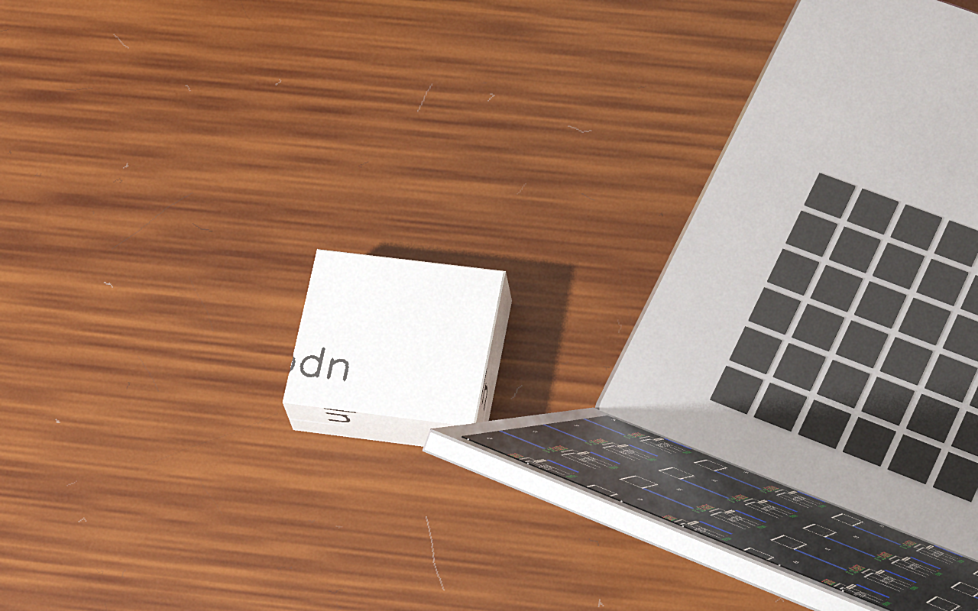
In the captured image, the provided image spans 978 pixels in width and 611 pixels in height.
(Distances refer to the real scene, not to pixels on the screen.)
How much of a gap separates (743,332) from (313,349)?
0.567 feet

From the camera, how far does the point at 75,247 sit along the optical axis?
4.274ft

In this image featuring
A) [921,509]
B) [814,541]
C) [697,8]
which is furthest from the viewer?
[697,8]

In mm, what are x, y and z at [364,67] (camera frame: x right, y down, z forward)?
(-53, -102, 1327)

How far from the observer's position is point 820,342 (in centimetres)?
123.5

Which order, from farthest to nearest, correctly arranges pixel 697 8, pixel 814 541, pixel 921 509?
pixel 697 8, pixel 921 509, pixel 814 541

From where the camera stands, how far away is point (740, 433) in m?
1.22

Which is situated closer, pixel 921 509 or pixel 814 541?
pixel 814 541

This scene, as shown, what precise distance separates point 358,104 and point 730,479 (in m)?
0.26

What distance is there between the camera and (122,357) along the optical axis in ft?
4.19

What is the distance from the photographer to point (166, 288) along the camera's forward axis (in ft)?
4.23

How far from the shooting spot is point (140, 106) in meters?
1.33

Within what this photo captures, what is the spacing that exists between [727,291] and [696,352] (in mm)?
30

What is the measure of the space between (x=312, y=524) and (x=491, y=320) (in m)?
0.11

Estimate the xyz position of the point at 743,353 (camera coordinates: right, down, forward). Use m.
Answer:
(0.102, 0.019, 1.236)

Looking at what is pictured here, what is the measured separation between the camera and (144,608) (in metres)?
1.23

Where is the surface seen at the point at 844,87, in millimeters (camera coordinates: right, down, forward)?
(148, -91, 1286)

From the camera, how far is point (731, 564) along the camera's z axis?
100.0 cm

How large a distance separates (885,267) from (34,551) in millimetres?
363

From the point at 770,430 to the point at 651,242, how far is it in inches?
4.08

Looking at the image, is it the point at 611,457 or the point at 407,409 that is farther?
the point at 407,409

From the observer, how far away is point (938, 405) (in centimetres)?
121.8
